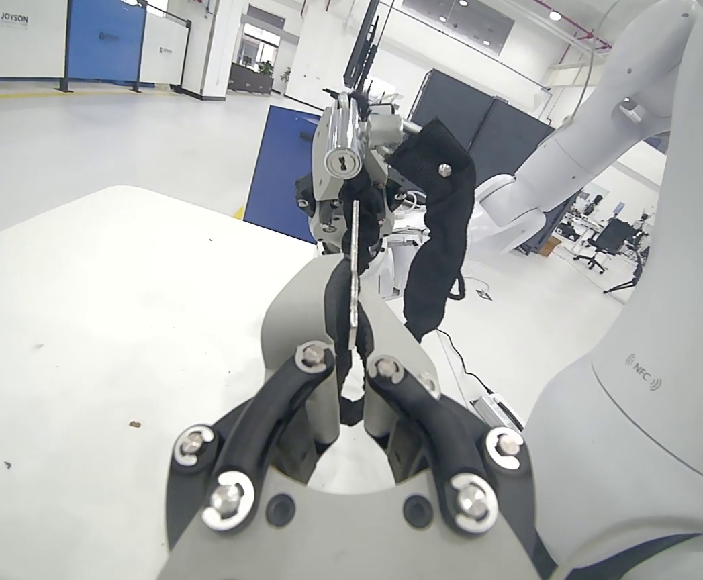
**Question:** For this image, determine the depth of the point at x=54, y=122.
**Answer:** 2374 millimetres

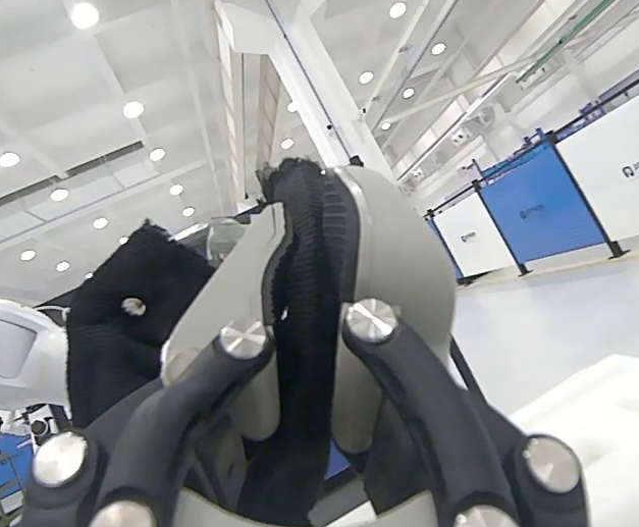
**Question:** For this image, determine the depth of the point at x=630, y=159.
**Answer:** 3184 millimetres

